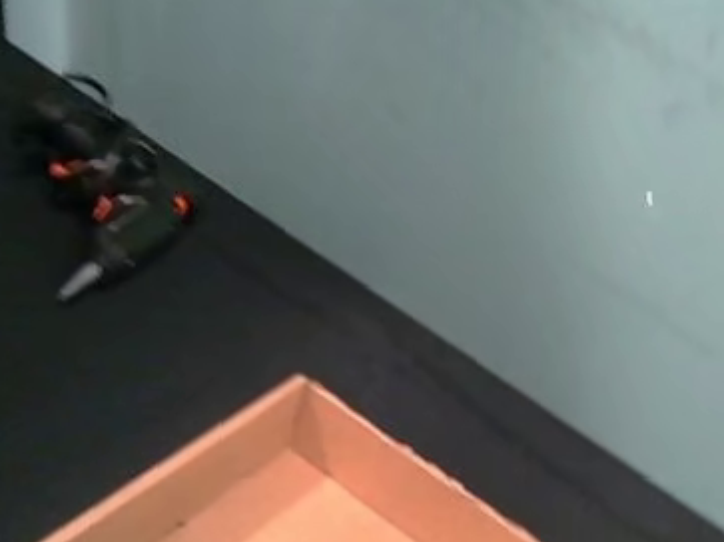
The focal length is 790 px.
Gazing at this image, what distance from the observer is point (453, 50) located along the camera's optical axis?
699mm

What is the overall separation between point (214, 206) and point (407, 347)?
15.8 centimetres

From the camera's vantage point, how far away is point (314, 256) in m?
0.488

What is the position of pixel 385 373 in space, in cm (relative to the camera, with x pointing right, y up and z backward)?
(1.3, -5.5, -41.7)

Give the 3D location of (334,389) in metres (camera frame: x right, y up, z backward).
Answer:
(-0.014, -0.060, -0.395)

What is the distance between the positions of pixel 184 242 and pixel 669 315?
40.9 centimetres

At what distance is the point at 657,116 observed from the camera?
608mm

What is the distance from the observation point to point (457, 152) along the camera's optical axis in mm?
726

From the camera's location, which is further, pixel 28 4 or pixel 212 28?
pixel 28 4

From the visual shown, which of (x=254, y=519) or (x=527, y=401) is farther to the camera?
(x=527, y=401)

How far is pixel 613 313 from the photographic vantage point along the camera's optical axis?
67.8 cm

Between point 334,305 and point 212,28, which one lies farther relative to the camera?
point 212,28

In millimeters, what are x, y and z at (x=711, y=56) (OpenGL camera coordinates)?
(257, 158, -572)

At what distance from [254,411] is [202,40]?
2.159 ft

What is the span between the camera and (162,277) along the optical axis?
43.1cm

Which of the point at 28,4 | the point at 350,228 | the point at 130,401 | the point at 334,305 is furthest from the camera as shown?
the point at 28,4

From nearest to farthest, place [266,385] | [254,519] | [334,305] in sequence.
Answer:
[254,519] < [266,385] < [334,305]

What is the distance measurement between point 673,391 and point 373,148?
363mm

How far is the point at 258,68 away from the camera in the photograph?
0.845 m

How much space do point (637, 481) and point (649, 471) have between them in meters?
0.334

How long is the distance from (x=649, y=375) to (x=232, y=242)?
1.311 ft

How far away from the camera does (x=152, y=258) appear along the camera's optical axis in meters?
0.443

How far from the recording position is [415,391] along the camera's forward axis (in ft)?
1.348
